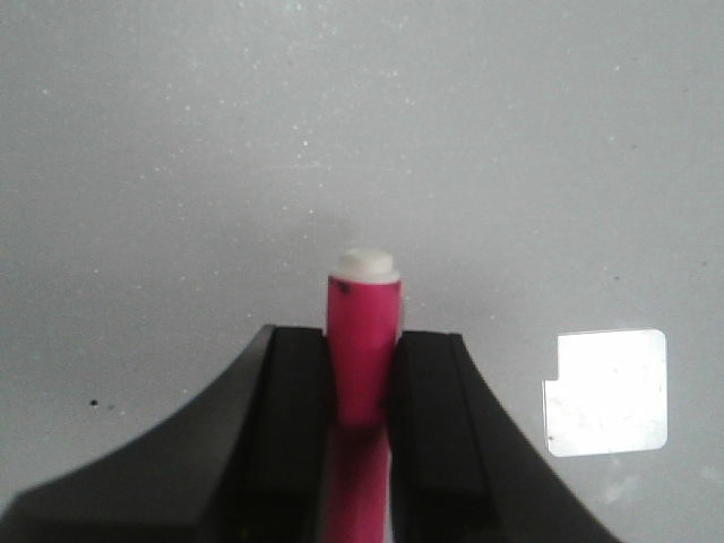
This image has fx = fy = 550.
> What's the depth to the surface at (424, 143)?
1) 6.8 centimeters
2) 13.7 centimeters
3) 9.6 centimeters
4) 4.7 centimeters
2) 13.7 centimeters
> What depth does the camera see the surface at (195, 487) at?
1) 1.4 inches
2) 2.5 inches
2) 2.5 inches
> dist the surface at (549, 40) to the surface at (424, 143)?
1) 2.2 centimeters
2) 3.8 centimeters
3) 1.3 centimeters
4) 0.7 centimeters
2) 3.8 centimeters
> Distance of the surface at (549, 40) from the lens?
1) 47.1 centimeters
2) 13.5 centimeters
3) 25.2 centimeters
2) 13.5 centimeters
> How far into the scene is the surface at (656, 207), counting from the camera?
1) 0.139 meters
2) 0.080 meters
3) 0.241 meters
1) 0.139 meters
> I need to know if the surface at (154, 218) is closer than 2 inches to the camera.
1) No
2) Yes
1) No
